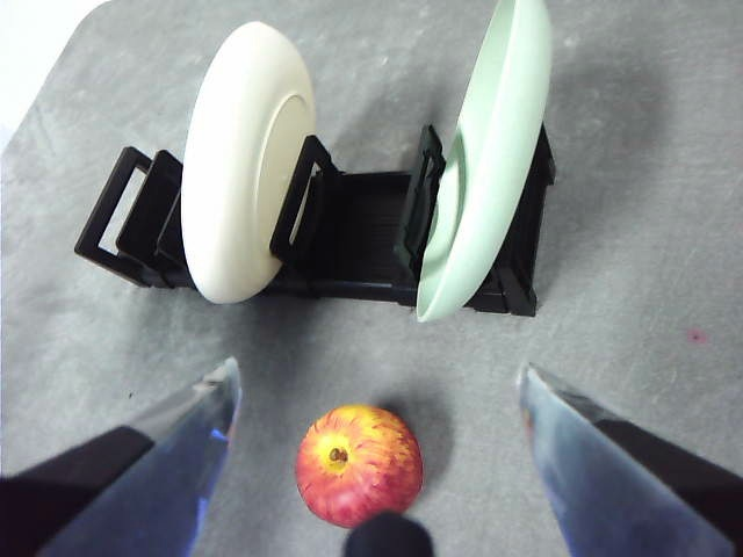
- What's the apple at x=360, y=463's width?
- 7.4 centimeters
